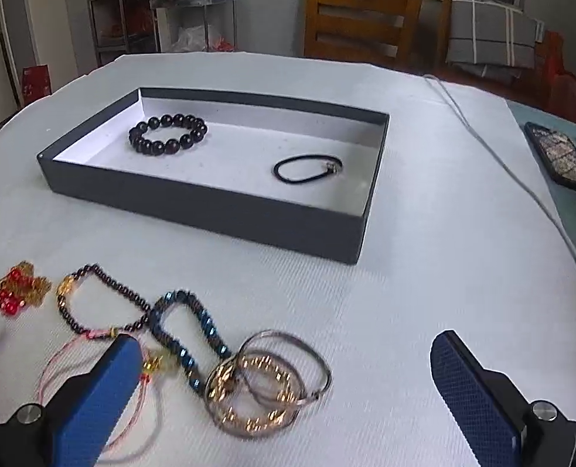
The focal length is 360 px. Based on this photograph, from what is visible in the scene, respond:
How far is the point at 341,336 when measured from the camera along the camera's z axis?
19.4cm

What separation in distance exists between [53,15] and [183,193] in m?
2.56

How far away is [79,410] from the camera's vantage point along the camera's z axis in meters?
0.07

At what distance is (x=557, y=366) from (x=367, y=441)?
0.444ft

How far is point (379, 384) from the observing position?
0.563 ft

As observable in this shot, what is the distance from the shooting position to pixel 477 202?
0.952 feet

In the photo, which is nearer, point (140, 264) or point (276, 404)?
point (276, 404)

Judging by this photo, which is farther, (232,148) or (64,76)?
(64,76)

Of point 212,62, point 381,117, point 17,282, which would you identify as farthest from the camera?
point 212,62

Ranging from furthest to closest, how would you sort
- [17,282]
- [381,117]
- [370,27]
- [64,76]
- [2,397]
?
[64,76], [370,27], [381,117], [17,282], [2,397]

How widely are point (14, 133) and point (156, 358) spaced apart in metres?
0.48

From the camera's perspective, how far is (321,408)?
0.16m

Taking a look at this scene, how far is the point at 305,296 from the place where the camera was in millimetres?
216

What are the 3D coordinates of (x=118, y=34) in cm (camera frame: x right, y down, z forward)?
(-121.8, -144.2, 210.6)

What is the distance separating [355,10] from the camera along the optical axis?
3.599ft

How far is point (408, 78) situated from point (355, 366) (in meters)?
0.52

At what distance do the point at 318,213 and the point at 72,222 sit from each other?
0.675ft

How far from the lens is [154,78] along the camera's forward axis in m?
0.54

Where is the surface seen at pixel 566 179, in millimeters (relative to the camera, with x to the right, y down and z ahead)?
(318, -63, 319)

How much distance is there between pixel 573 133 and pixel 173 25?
1.50 meters

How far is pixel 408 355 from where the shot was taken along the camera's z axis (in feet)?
0.60

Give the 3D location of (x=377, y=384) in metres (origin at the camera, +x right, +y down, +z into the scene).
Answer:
(0.046, 0.078, 0.171)

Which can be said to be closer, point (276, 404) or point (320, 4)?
point (276, 404)
